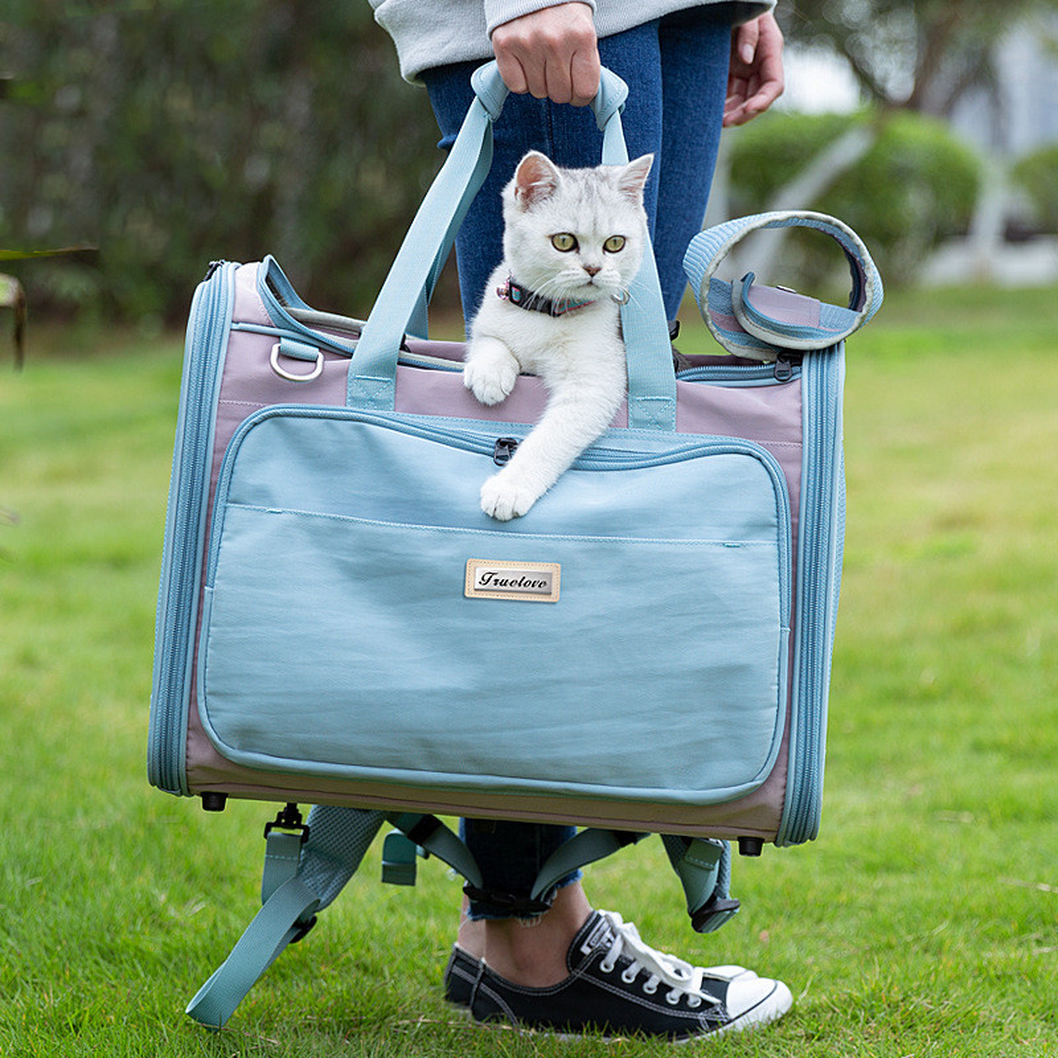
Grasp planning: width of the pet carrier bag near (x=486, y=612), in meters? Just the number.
0.51
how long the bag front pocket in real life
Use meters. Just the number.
0.41
